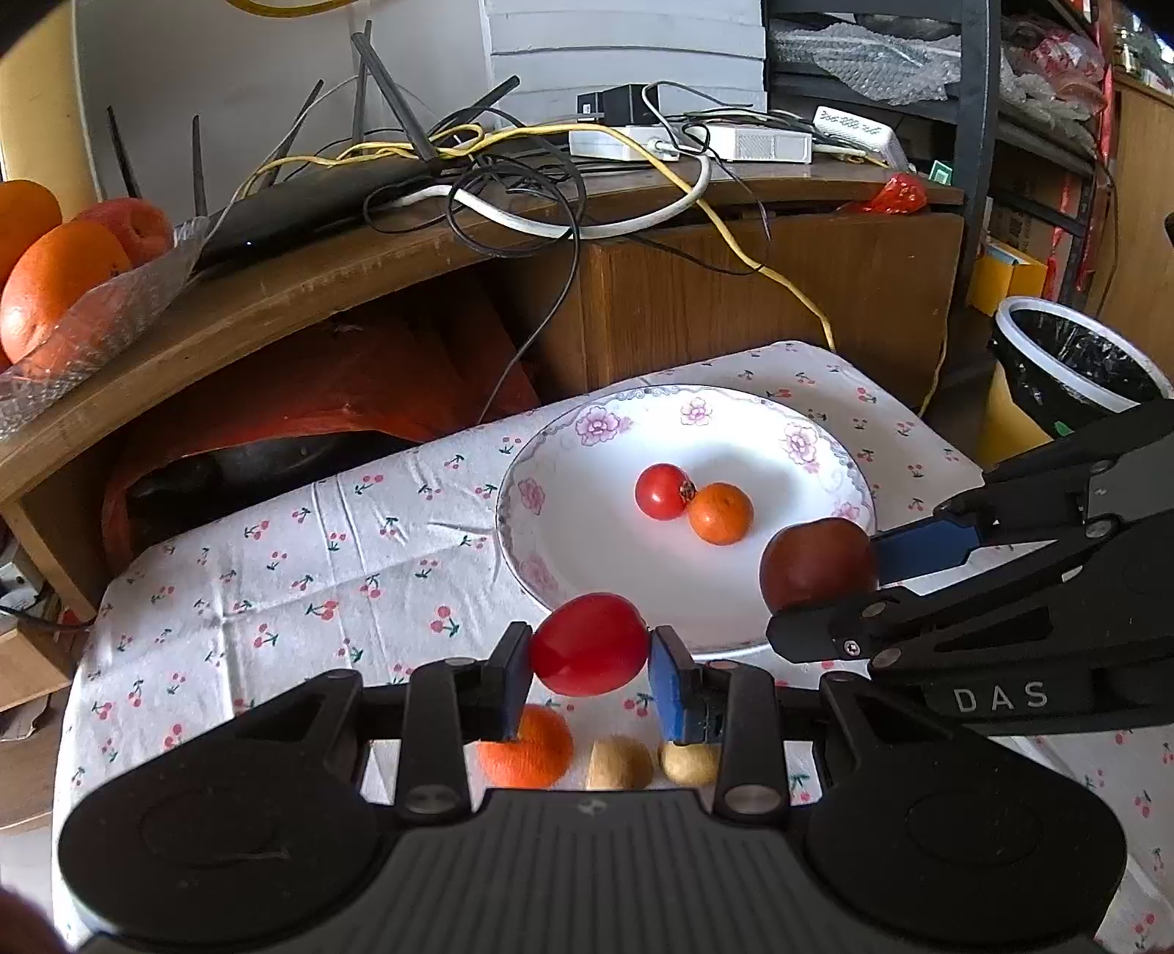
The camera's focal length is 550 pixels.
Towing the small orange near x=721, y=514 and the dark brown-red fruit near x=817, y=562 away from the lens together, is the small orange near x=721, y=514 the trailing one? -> no
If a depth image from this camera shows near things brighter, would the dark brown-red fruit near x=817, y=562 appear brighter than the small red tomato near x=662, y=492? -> yes
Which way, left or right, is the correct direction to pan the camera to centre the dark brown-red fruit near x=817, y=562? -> right
